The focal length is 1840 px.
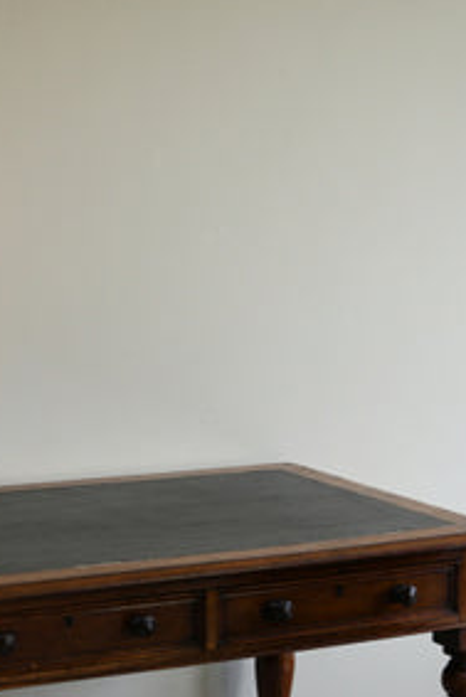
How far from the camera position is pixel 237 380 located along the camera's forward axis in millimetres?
3569

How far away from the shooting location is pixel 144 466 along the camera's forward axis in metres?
3.48

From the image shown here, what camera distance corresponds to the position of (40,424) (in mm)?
3370

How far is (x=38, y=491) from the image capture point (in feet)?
10.8

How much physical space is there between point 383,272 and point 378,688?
854 mm

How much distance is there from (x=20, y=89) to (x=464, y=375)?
1.12 m

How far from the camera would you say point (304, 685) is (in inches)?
145

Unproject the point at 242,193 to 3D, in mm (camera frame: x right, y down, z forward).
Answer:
(18, -295, 3546)

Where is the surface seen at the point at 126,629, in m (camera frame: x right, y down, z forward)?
(-0.16, 0.43, 2.77)

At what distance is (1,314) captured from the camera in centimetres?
332

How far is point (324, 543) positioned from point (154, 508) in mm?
367

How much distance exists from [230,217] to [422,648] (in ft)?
3.29

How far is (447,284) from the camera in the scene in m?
3.79

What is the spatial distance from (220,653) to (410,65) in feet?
4.59

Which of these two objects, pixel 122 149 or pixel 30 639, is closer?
pixel 30 639

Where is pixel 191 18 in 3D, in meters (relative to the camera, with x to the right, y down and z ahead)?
(-0.08, -0.61, 3.47)

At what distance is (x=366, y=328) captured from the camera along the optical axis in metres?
3.70

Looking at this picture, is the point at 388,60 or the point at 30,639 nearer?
the point at 30,639

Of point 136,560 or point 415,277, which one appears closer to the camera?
point 136,560

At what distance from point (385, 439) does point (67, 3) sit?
42.6 inches

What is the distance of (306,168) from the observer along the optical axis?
361 centimetres
